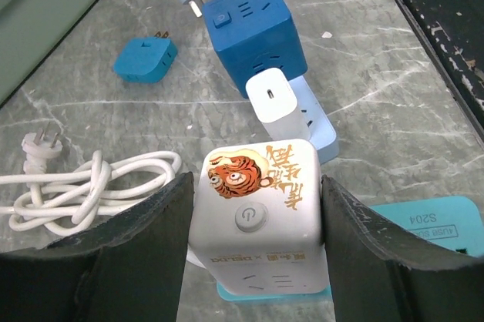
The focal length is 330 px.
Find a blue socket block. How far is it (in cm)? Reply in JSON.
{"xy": [247, 15], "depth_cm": 24.0}
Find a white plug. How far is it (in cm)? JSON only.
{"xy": [270, 91], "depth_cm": 22.3}
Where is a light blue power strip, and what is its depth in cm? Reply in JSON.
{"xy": [442, 219], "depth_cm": 19.0}
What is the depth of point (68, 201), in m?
0.290
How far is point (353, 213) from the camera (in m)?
0.096
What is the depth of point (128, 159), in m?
0.298
